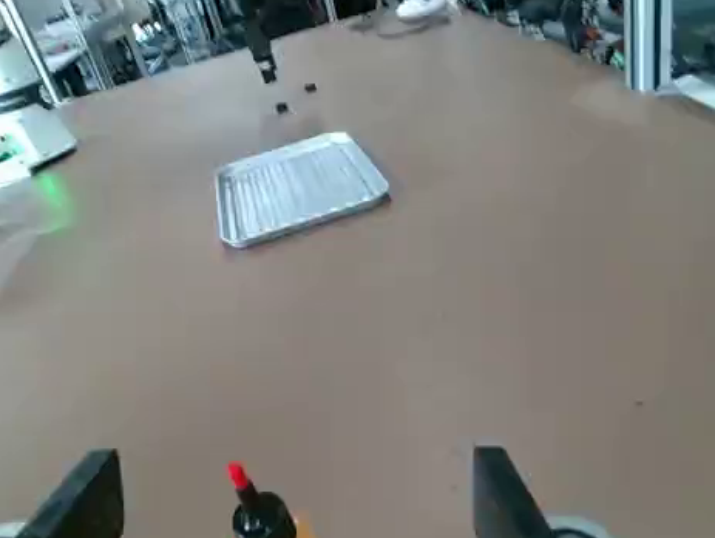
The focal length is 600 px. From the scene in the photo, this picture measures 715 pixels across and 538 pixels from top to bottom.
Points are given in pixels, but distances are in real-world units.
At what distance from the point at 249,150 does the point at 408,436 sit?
2.159ft

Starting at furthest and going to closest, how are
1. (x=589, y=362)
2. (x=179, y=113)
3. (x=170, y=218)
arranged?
(x=179, y=113)
(x=170, y=218)
(x=589, y=362)

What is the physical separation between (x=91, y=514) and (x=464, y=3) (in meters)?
1.621

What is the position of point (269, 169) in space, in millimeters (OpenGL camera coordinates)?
(-124, 141, -832)

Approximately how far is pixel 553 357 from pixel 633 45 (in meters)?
0.508

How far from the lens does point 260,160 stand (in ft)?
2.801

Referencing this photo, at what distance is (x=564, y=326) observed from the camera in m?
0.442

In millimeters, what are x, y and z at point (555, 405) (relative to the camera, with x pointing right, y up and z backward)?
(124, -86, -384)

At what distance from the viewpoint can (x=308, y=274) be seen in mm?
584

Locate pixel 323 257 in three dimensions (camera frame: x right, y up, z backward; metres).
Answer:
(-0.035, 0.012, -0.603)

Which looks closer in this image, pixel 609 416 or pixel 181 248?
pixel 609 416

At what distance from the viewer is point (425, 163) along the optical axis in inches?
29.33

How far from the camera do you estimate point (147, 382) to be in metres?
0.495

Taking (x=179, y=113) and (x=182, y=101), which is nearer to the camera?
(x=179, y=113)

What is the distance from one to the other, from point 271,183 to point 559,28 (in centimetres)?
66.0

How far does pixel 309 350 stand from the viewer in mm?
484

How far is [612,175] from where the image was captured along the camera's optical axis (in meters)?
0.613

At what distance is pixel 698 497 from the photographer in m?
0.315

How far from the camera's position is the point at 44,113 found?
3.716ft

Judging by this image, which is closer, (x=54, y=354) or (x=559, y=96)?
(x=54, y=354)

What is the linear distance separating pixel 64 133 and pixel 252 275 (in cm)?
79.6

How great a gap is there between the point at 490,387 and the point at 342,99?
0.764 metres

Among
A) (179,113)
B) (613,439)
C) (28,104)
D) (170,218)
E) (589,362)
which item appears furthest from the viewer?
(179,113)
